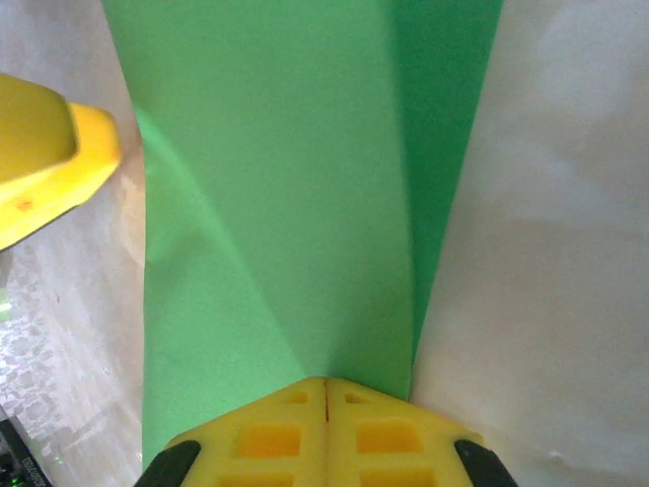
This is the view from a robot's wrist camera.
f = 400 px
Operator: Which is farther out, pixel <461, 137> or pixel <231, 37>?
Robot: pixel <231, 37>
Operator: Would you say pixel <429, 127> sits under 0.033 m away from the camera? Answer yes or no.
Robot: no
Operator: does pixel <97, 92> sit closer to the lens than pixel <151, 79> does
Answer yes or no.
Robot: no
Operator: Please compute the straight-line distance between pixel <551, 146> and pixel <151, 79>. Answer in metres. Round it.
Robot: 0.10 m
